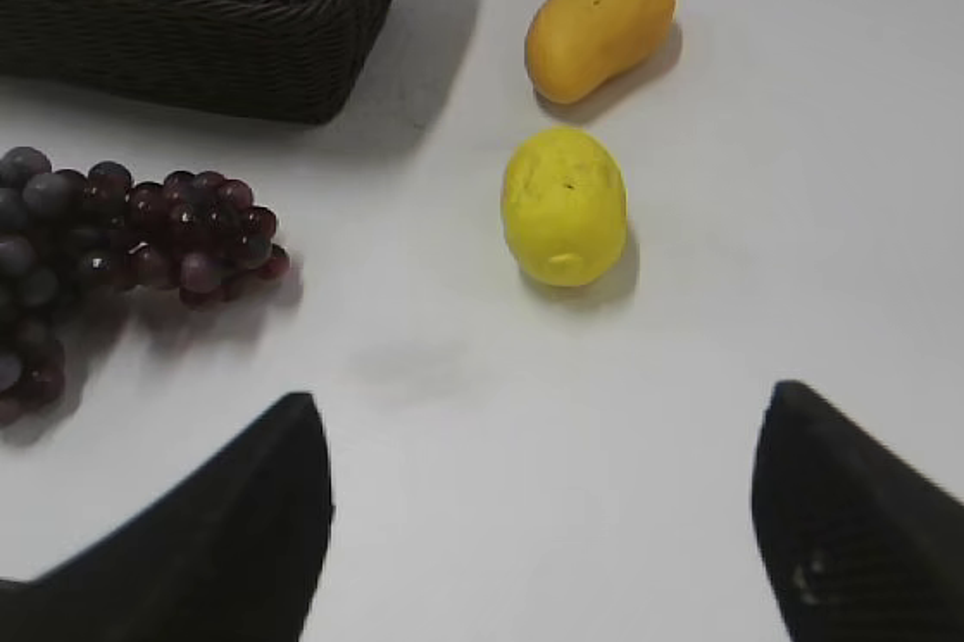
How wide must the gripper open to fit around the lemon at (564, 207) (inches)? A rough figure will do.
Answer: 2 in
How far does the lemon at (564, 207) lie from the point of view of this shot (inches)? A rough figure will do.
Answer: 15 in
